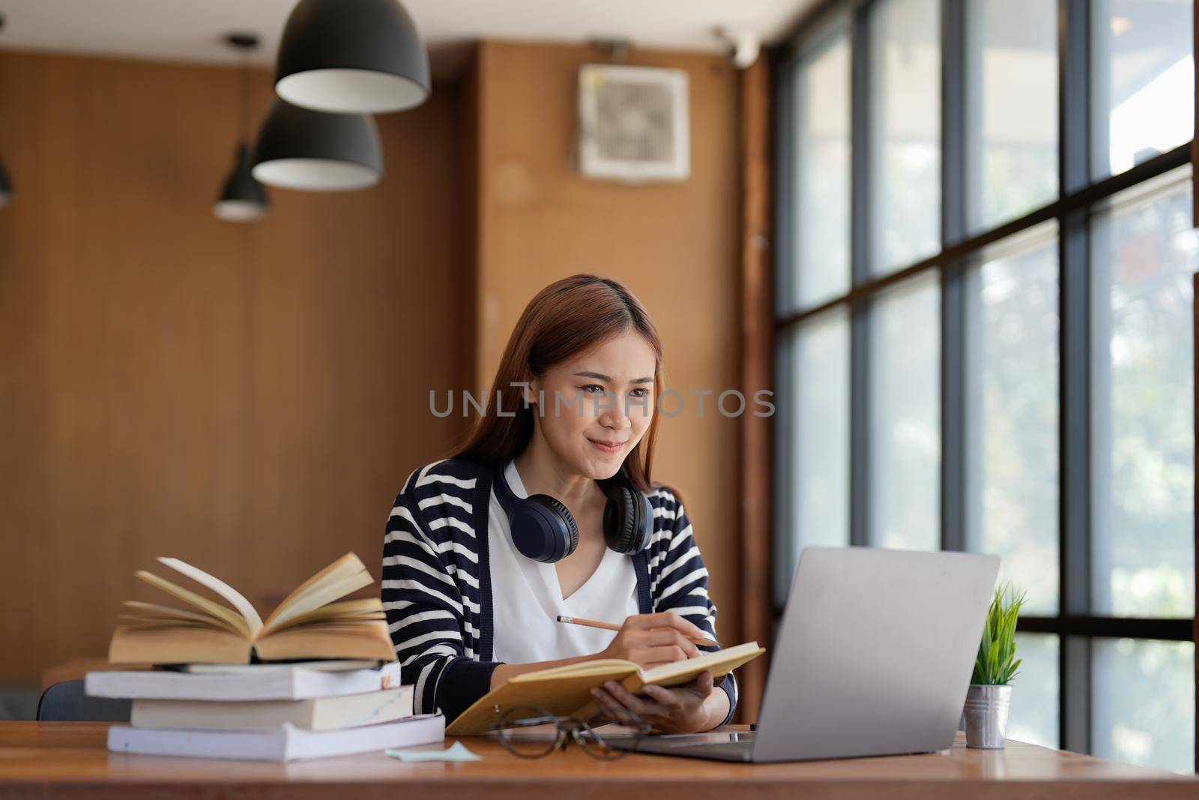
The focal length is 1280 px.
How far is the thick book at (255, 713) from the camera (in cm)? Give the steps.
Opposite edges: (131, 720), (413, 707)
Real size: about 26.3 cm
Size in pixels = sqrt((413 - 131)^2 + (720 - 707)^2) = 282 px
Depth = focal length * real size / size in pixels = 1280 * 26.3 / 282 = 119.4 cm
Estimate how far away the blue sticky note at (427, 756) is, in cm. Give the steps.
Opposite edges: (385, 754), (476, 754)
Real size: about 8.6 cm
Size in pixels = 476 - 385 = 91 px
Depth = focal length * real size / size in pixels = 1280 * 8.6 / 91 = 121.0 cm
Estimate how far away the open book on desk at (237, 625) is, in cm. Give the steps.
Opposite edges: (111, 637), (389, 632)
Real size: about 26.9 cm
Size in pixels = sqrt((389 - 111)^2 + (637 - 632)^2) = 278 px
Depth = focal length * real size / size in pixels = 1280 * 26.9 / 278 = 123.9 cm
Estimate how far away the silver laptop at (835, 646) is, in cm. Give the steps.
Opposite edges: (610, 740), (955, 740)
Real size: about 33.8 cm
Size in pixels = 955 - 610 = 345 px
Depth = focal length * real size / size in pixels = 1280 * 33.8 / 345 = 125.4 cm
